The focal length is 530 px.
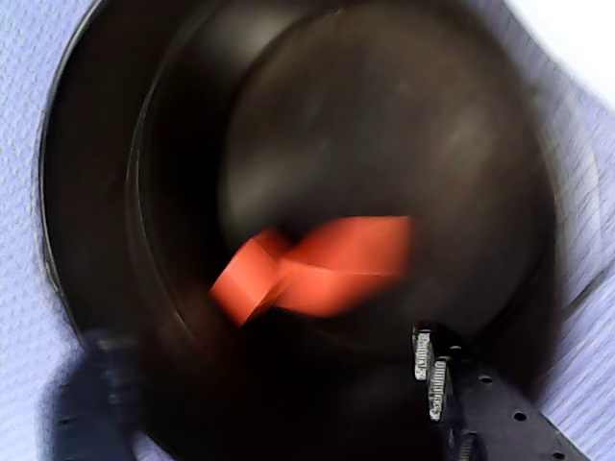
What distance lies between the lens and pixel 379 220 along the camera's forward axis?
0.188 meters

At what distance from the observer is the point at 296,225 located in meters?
0.197

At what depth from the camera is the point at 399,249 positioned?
0.185 metres
